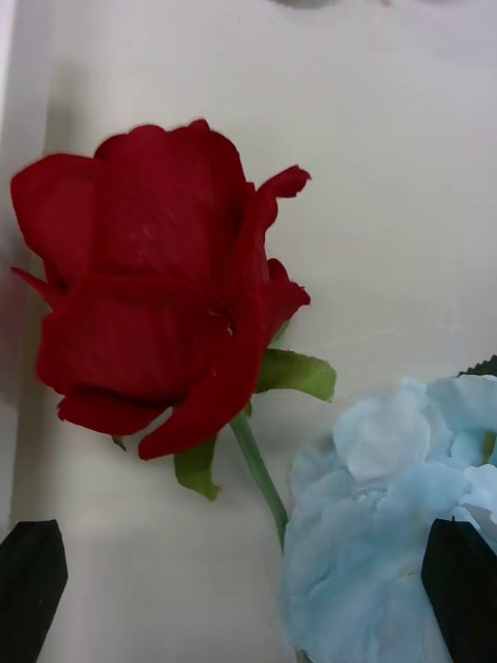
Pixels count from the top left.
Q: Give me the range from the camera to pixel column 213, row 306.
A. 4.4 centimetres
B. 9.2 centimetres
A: B
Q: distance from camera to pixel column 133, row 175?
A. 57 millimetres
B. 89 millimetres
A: B
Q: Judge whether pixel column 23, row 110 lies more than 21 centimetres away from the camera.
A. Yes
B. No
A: B
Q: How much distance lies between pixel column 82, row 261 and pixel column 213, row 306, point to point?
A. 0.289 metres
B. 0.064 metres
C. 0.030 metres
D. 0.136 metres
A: C
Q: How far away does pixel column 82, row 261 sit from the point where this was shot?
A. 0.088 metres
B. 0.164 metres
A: A
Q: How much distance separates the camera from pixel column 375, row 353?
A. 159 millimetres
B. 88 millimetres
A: A
